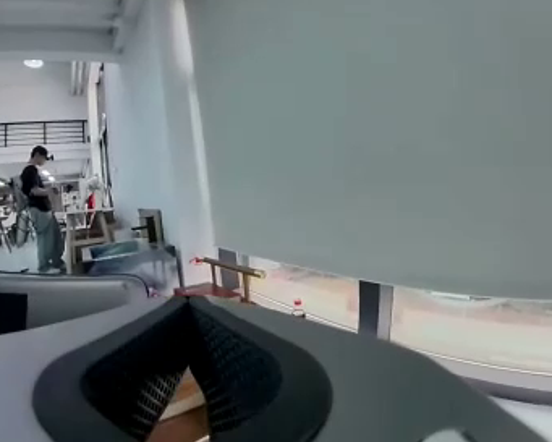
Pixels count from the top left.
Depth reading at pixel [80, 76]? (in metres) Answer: Estimated at 2.51m.
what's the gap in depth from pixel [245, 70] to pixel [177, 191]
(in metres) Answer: About 0.30m.
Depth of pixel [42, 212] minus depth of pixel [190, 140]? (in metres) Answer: Roughly 0.52m farther from the camera.
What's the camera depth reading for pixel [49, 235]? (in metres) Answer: 1.92m from the camera.
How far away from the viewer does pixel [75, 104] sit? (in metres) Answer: Looks like 2.63m.
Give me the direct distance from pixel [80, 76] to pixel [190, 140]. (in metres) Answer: The distance is about 3.21m.
